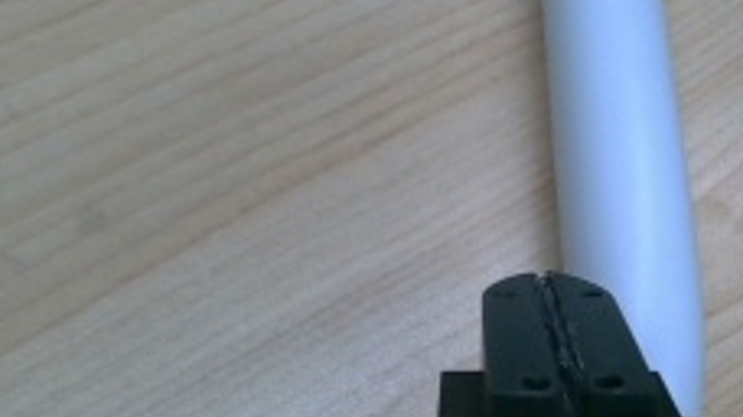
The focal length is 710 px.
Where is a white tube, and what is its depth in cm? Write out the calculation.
Position in the image: (611, 86)
Endpoints: (557, 165), (683, 153)
Size in the image = sqrt((683 - 557)^2 + (165 - 153)^2) = 127 px
True size ≈ 2.5 cm
Distance from the camera = focal length * true size / size in the image = 710 * 2.5 / 127 = 14.0 cm
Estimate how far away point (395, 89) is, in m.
0.153
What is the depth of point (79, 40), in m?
0.152
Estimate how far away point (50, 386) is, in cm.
12.6
